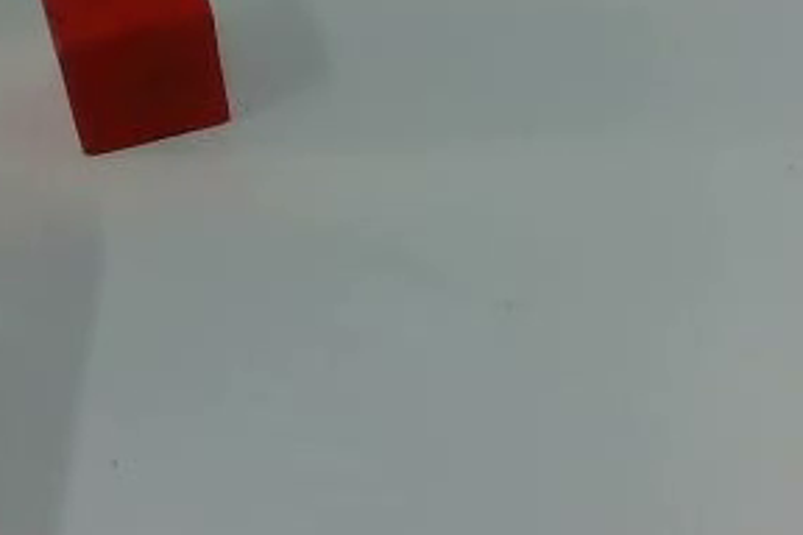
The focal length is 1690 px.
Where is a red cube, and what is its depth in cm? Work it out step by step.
Position in the image: (132, 20)
Endpoints: (57, 52), (211, 13)
Span in pixels = √((211 - 57)² + (52 - 13)²) = 159 px
Actual span ≈ 4.8 cm
Distance = focal length · actual span / span in pixels = 1690 · 4.8 / 159 = 51.0 cm
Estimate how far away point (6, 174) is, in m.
0.543
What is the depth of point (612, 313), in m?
0.494
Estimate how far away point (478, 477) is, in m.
0.459
